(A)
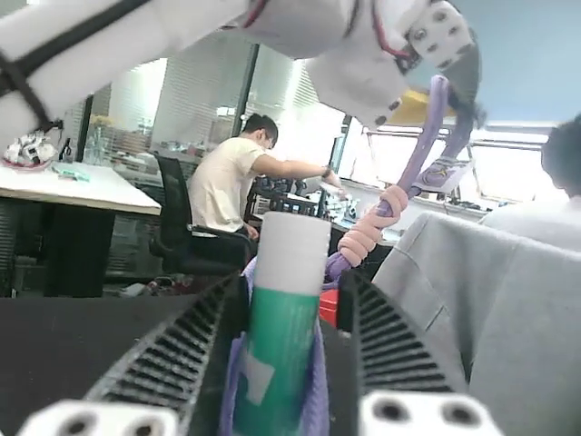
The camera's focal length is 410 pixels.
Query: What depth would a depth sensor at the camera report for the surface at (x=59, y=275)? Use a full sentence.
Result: From the viewpoint of this photo, the surface at (x=59, y=275) is 4.9 feet away.
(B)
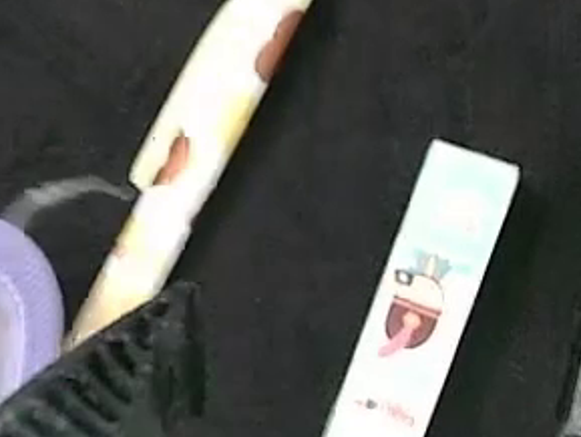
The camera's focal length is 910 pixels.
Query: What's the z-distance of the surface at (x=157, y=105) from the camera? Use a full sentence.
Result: Relative to the camera, the surface at (x=157, y=105) sits at a depth of 0.7 feet.
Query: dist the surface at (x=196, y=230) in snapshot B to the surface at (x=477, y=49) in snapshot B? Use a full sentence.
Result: Between the surface at (x=196, y=230) in snapshot B and the surface at (x=477, y=49) in snapshot B, the distance is 0.2 feet.
